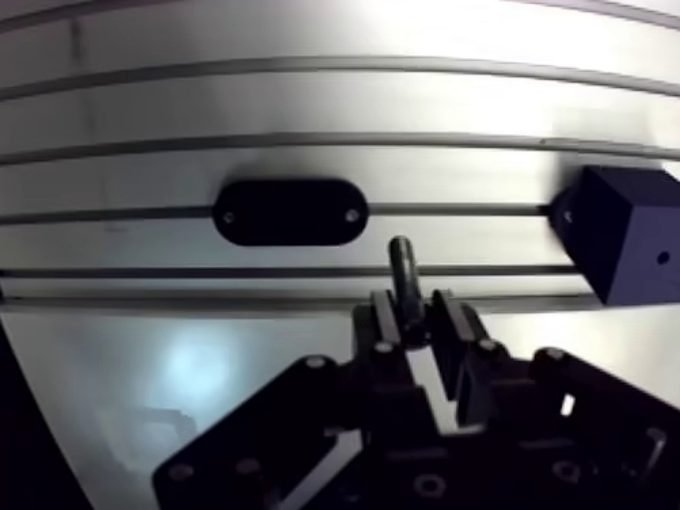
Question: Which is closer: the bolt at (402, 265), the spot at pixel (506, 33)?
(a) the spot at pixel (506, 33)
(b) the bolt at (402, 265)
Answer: b

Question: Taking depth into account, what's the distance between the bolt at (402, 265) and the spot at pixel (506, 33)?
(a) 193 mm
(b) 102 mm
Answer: a

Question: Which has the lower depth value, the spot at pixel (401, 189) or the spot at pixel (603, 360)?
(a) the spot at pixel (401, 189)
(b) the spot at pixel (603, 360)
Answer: a

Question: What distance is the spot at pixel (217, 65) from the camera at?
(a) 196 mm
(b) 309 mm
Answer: b

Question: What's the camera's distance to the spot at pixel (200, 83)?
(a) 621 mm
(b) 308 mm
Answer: b

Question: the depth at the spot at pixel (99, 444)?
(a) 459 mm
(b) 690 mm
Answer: a

